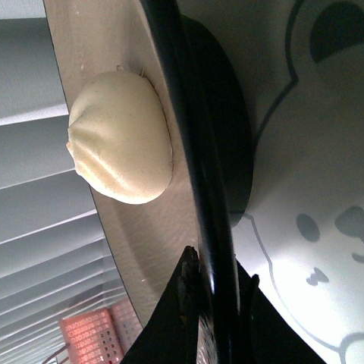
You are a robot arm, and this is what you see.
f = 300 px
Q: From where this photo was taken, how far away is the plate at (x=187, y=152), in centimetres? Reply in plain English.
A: Measured from the camera, the plate at (x=187, y=152) is 5.7cm away.
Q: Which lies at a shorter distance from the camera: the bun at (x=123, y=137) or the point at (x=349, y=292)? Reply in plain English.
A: Between the bun at (x=123, y=137) and the point at (x=349, y=292), the one that comes first in depth is the point at (x=349, y=292).
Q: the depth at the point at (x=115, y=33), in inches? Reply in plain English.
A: Seen from the camera, the point at (x=115, y=33) lies at a depth of 6.2in.
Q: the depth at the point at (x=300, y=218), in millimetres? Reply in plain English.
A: The camera sees the point at (x=300, y=218) at a depth of 103mm.
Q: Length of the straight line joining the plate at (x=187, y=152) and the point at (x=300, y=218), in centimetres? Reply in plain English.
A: The segment joining the plate at (x=187, y=152) and the point at (x=300, y=218) has a length of 6.3cm.
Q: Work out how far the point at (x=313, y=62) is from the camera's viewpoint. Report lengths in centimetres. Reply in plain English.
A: The range from the camera to the point at (x=313, y=62) is 8.2cm.
